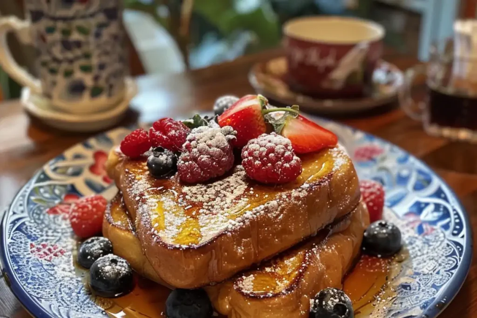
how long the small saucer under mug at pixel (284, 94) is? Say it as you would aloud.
Thirteen centimetres
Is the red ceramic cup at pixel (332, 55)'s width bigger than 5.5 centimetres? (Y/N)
Y
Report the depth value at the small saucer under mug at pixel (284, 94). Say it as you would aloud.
Sixty-three centimetres
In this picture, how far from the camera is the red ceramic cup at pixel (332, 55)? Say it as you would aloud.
Sixty-one centimetres
